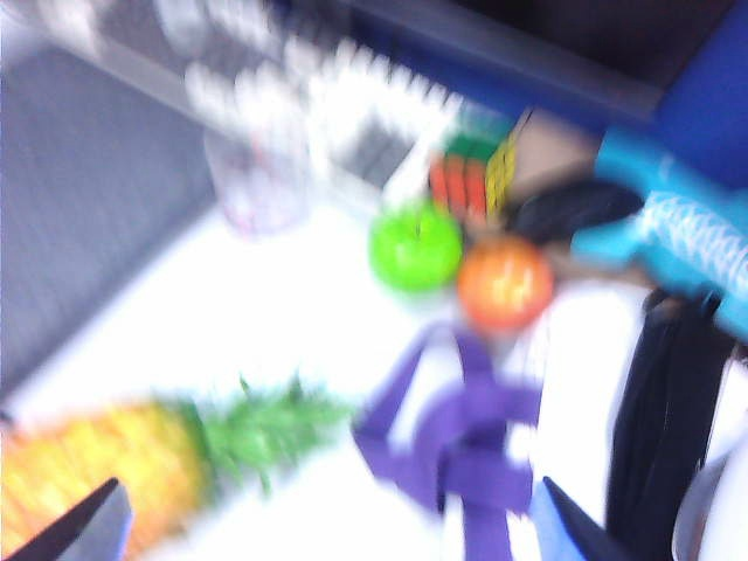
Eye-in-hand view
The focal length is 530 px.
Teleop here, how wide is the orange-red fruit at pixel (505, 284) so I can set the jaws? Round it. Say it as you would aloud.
eight centimetres

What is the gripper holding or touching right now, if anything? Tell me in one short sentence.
The gripper doesn't appear to be holding anything.

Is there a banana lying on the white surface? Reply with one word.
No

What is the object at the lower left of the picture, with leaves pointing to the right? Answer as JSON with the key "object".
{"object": "pineapple"}

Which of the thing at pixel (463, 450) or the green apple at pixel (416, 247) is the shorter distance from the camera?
the thing at pixel (463, 450)

